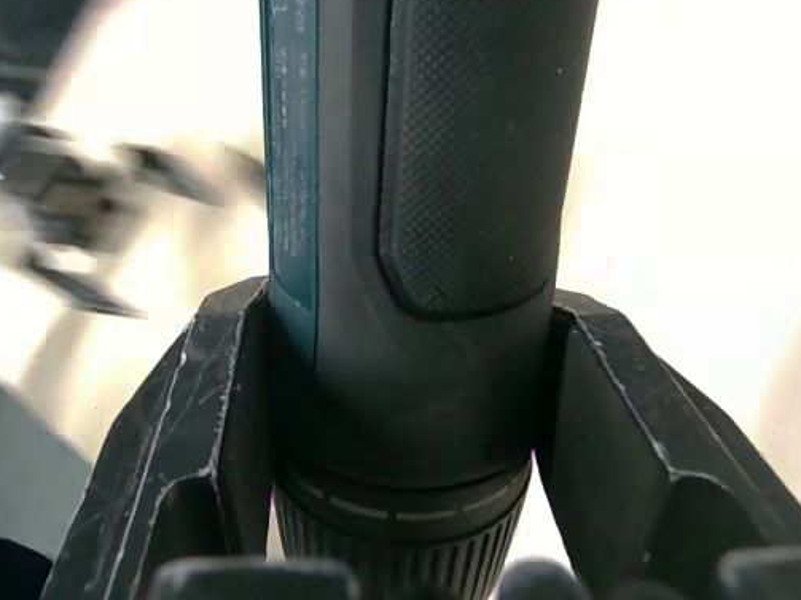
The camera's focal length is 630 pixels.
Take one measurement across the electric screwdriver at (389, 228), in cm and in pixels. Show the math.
Real span: about 3.3 cm
Edge pixels: (269, 228), (559, 228)
Apparent span = 559 - 269 = 290 px
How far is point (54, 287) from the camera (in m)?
0.36
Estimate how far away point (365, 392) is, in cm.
7.0
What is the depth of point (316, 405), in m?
0.07
